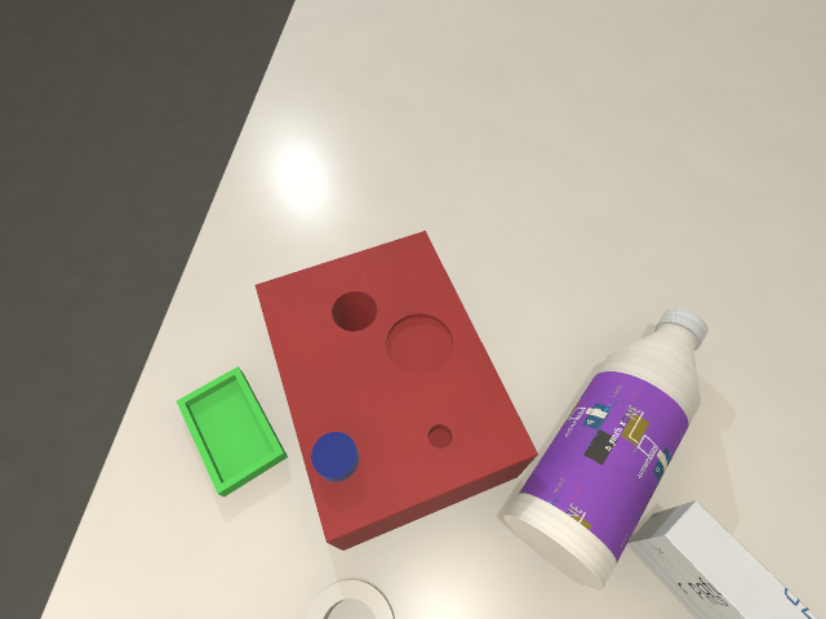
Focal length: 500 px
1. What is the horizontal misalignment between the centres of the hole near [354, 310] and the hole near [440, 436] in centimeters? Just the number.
9.6
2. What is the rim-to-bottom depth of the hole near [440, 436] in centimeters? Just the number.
1.0
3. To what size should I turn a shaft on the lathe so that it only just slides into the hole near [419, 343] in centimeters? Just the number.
4.1
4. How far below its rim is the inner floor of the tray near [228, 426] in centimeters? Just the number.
0.8
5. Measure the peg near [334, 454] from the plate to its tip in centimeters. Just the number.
1.1
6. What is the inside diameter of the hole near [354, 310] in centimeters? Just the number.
2.9
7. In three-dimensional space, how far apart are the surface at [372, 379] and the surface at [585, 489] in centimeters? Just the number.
13.2
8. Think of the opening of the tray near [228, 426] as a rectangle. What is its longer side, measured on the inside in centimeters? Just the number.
6.4
